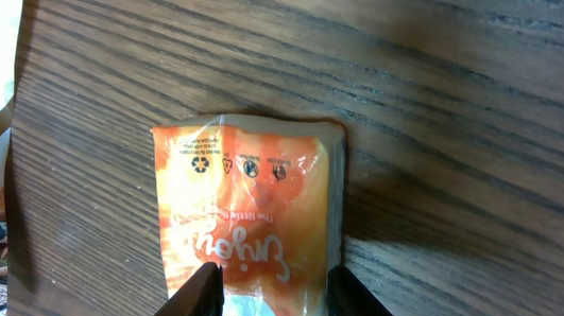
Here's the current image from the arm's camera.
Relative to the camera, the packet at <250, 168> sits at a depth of 0.09 metres.
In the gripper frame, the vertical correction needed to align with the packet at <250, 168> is 0.03 metres up.
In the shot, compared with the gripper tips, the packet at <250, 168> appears higher.
